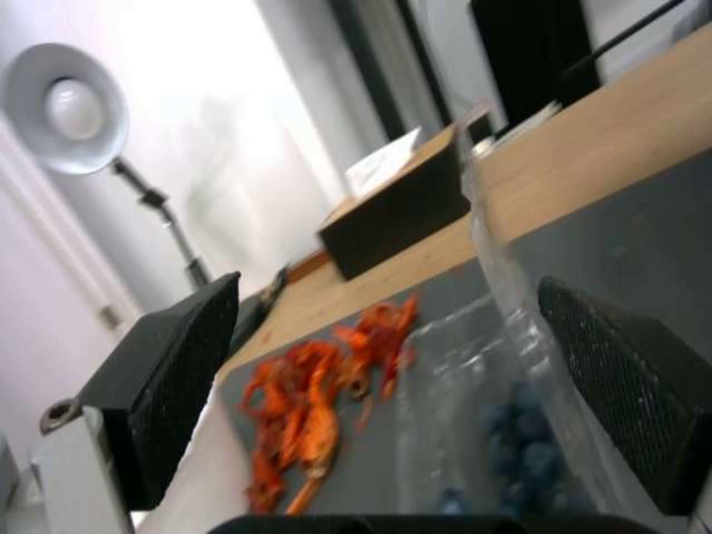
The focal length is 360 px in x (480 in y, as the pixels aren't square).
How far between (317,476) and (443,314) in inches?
6.52

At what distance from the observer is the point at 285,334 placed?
1.940ft

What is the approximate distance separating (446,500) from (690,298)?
17.6cm

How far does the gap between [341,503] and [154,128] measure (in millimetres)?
785

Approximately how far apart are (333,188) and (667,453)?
63.5 cm

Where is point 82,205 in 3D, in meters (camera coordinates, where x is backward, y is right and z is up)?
(-0.836, -0.656, 0.115)

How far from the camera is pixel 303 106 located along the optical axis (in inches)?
24.69

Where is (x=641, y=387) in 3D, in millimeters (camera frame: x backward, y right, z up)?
(-79, 63, -20)

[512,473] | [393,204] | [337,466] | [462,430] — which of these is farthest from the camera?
[393,204]

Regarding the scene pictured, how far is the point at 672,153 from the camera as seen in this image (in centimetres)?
31.6

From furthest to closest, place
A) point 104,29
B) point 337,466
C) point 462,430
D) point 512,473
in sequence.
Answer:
1. point 104,29
2. point 337,466
3. point 462,430
4. point 512,473

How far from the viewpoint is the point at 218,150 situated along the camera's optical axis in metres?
0.774

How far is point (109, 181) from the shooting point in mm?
920

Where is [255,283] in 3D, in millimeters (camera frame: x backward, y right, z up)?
(-918, -268, -26)

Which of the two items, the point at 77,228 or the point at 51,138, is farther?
the point at 77,228

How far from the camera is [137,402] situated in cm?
7.0

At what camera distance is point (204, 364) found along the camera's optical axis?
3.74 inches

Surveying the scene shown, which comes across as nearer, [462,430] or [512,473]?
[512,473]

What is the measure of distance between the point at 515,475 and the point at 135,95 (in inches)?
35.36

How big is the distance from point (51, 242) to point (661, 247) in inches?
40.16

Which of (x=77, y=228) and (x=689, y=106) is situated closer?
(x=689, y=106)

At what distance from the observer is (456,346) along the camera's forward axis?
31.8cm

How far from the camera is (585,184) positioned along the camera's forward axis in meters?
0.363
